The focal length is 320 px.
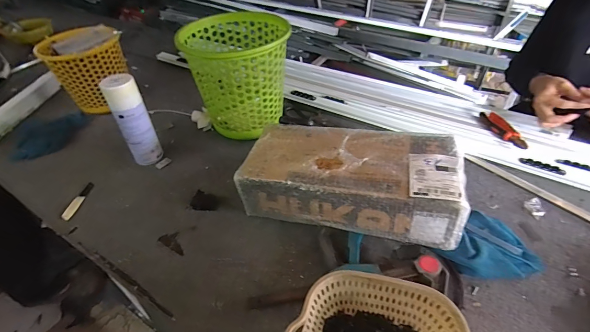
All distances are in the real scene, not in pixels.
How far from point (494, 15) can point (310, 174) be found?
199.1 cm

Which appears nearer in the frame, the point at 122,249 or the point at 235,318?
the point at 235,318

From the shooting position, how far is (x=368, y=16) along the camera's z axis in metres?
2.260

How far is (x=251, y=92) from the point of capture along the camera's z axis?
723 mm

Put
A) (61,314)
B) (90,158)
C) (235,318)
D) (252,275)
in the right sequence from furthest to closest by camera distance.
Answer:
(61,314) → (90,158) → (252,275) → (235,318)

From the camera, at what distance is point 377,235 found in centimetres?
55.6

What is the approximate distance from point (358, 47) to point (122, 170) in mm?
1765

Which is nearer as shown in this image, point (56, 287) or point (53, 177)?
point (53, 177)

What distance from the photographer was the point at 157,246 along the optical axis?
1.978ft

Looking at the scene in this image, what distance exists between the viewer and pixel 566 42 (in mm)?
801

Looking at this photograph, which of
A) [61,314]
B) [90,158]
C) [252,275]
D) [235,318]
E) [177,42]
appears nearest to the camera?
[235,318]

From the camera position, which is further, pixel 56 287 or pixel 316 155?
pixel 56 287

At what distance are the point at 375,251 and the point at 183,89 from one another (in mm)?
836

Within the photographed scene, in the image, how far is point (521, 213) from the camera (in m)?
0.620

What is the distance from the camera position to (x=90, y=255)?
1.988 ft

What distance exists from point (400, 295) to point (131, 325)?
1668 mm

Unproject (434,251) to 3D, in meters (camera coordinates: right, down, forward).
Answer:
(0.240, 0.146, 0.546)

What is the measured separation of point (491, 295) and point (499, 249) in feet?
0.252

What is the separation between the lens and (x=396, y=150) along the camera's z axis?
1.861ft

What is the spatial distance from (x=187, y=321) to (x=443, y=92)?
184.3 centimetres

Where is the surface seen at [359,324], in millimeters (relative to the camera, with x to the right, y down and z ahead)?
(92, 226, 453)

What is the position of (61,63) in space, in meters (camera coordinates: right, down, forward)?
(-0.610, -0.269, 0.831)

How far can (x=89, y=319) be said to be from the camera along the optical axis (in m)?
1.684
